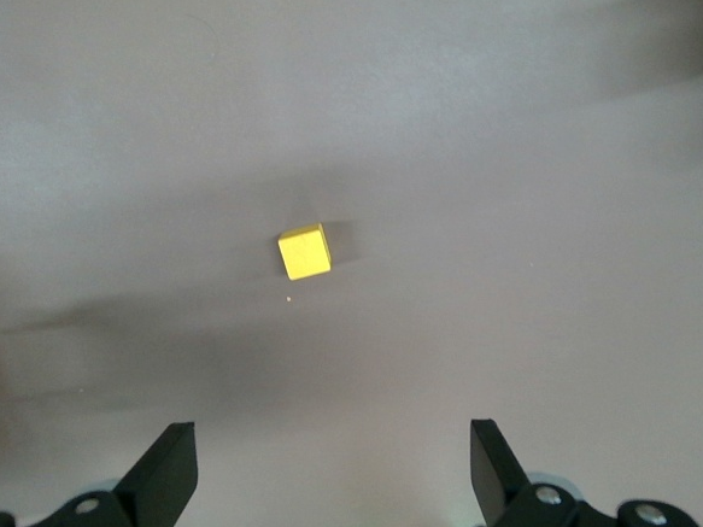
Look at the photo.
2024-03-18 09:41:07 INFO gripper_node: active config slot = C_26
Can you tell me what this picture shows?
A small yellow block sits alone on a plain grey surface, with two black gripper fingers reaching in from the bottom corners.

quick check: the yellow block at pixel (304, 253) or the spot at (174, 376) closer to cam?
yellow block at pixel (304, 253)

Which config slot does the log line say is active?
The active config slot is C_26.

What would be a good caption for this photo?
A lone yellow block awaits a robot gripper.

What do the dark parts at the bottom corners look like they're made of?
They look like black plastic or dark-coated metal, with silvery metal screws or bolts.

